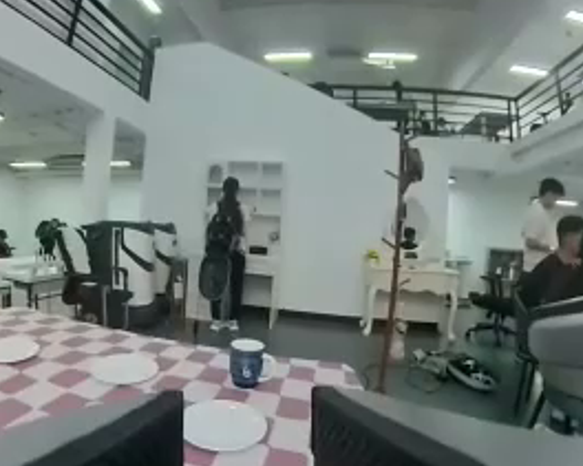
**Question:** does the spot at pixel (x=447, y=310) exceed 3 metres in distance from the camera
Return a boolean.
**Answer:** True

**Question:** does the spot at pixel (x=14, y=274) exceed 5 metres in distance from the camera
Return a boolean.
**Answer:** False

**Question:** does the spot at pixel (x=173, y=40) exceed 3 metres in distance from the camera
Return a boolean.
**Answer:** True

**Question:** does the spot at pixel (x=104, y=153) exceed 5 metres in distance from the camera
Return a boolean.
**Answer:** False

